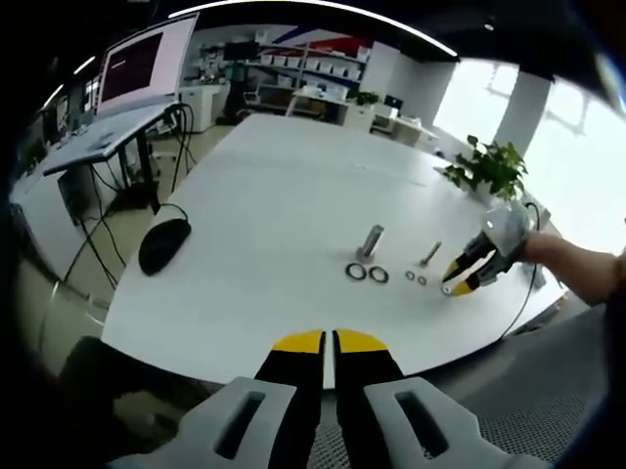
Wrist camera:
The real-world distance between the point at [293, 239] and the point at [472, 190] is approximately 91.0 centimetres.
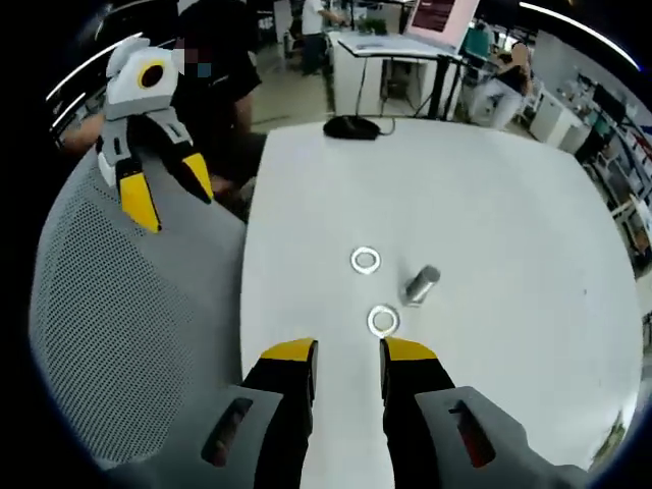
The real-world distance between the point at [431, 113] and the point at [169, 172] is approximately 81.4 centimetres.
